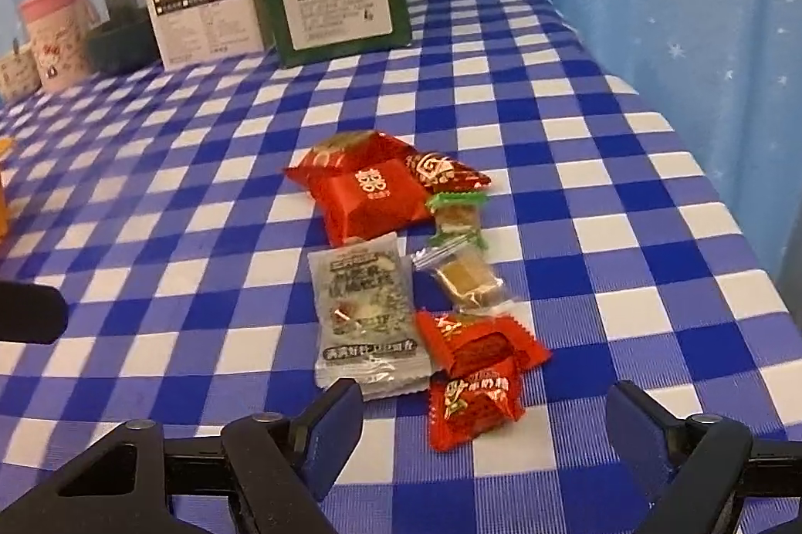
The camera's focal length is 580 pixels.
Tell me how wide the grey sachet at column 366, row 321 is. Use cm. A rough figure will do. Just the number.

4

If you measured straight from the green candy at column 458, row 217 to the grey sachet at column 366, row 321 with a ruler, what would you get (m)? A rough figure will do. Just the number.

0.08

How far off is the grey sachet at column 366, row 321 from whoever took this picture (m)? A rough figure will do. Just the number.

0.22

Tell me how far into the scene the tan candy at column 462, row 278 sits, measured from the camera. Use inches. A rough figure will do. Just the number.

10

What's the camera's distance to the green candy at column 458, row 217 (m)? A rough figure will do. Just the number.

0.28

